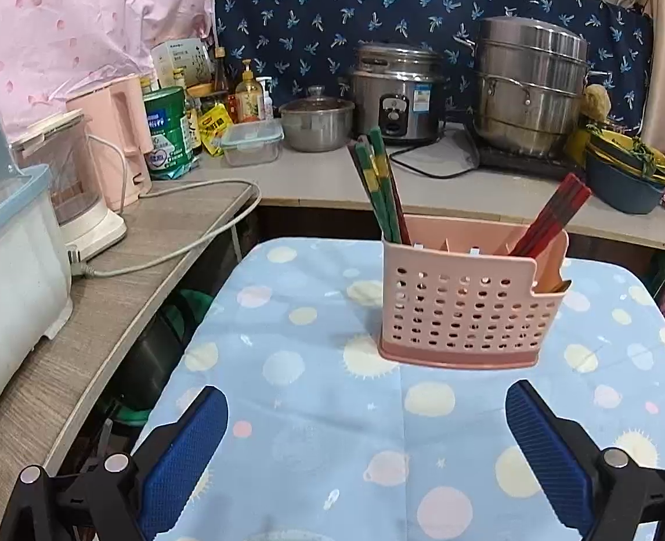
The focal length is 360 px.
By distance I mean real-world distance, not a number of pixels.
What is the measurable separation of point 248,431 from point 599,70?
4.124 ft

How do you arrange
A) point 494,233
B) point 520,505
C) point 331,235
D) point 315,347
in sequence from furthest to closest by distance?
point 331,235 → point 315,347 → point 494,233 → point 520,505

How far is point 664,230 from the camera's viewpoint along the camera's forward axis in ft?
1.77

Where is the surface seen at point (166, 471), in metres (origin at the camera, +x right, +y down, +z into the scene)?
(-0.042, 0.048, 0.070)

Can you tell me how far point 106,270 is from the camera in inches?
17.28

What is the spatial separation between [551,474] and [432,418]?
10.33 inches

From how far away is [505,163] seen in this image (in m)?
0.71

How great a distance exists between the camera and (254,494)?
26.1 centimetres

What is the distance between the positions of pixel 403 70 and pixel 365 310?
0.61 meters

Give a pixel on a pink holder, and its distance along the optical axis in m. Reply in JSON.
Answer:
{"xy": [470, 307], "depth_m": 0.312}

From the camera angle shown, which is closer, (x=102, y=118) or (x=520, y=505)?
(x=520, y=505)

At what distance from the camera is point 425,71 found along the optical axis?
74.9 centimetres

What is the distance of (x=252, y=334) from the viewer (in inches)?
16.54

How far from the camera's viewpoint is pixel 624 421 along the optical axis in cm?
26.2

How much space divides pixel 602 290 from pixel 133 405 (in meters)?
0.78

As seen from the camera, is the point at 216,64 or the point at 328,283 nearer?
the point at 328,283

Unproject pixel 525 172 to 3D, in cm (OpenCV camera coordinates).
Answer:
(44.2, -23.2, 72.0)

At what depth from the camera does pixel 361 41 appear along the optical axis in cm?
93.9
